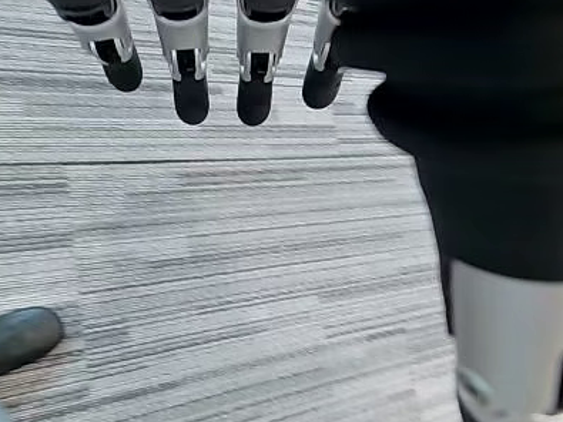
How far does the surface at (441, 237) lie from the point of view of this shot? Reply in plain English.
Judging by eye, the surface at (441, 237) is 2.7 in from the camera.
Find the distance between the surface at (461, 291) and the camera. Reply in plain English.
The range from the camera to the surface at (461, 291) is 2.8 in.
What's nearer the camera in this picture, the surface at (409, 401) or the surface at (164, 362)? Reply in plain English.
Between the surface at (164, 362) and the surface at (409, 401), the nearer to the camera turns out to be the surface at (164, 362).
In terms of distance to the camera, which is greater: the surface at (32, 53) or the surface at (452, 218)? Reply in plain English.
Of the surface at (32, 53) and the surface at (452, 218), the more distant from the viewpoint is the surface at (32, 53).
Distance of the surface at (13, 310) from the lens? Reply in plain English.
The distance from the camera to the surface at (13, 310) is 19.2 in.
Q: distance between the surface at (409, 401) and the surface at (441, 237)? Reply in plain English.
Taking depth into account, the surface at (409, 401) and the surface at (441, 237) are 29.6 in apart.
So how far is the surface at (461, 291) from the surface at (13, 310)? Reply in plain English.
From the surface at (461, 291) to the surface at (13, 310) it is 21.6 in.
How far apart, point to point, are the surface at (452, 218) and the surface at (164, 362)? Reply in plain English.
The straight-line distance between the surface at (452, 218) and the surface at (164, 362) is 22.0 in.
